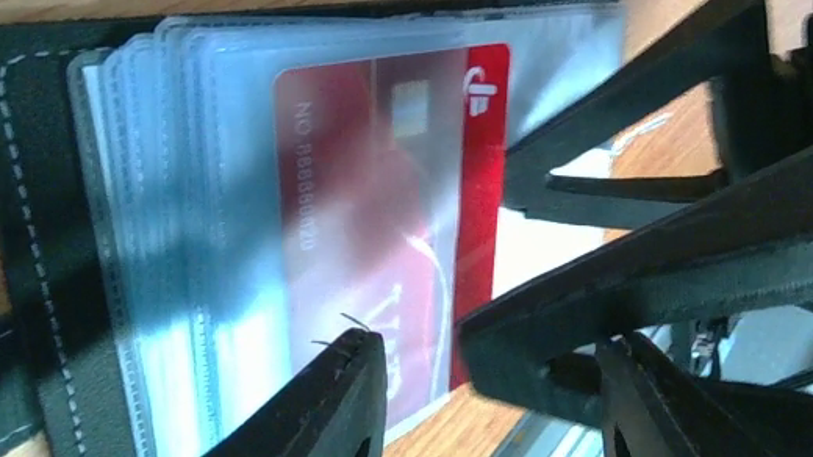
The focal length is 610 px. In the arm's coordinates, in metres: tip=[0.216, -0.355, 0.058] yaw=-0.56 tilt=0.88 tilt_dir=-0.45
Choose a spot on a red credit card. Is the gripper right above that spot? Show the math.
Red credit card: pixel (391, 143)
Where the gripper would land: (347, 275)
Offset right in the image ≈ 0.012 m
Offset up in the image ≈ 0.024 m
Image right, in the arm's axes = (cos(yaw), sin(yaw)) = (cos(-0.56), sin(-0.56)) = (0.847, -0.531)
Image up, in the arm's axes = (-sin(yaw), cos(yaw)) = (0.531, 0.847)
Move = offset right × image right + offset up × image up = 0.012 × (0.847, -0.531) + 0.024 × (0.531, 0.847) = (0.023, 0.014) m
Target = tip + move = (0.216, -0.355) + (0.023, 0.014) = (0.239, -0.341) m
Length of the move = √(0.023² + 0.014²) = 0.027 m
Lined up (within 0.02 m)? 0.027 ≥ 0.02, so no
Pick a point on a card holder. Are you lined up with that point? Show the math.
Card holder: pixel (50, 243)
Where the gripper would land: (347, 275)
Offset right in the image ≈ -0.042 m
Offset up in the image ≈ 0.021 m
Image right, in the arm's axes = (cos(yaw), sin(yaw)) = (cos(-0.56), sin(-0.56)) = (0.847, -0.531)
Image up, in the arm's axes = (-sin(yaw), cos(yaw)) = (0.531, 0.847)
Move = offset right × image right + offset up × image up = -0.042 × (0.847, -0.531) + 0.021 × (0.531, 0.847) = (-0.024, 0.040) m
Target = tip + move = (0.216, -0.355) + (-0.024, 0.040) = (0.192, -0.315) m
Length of the move = √((-0.024)² + 0.040²) = 0.047 m
Lined up (within 0.02 m)? 0.047 ≥ 0.02, so no
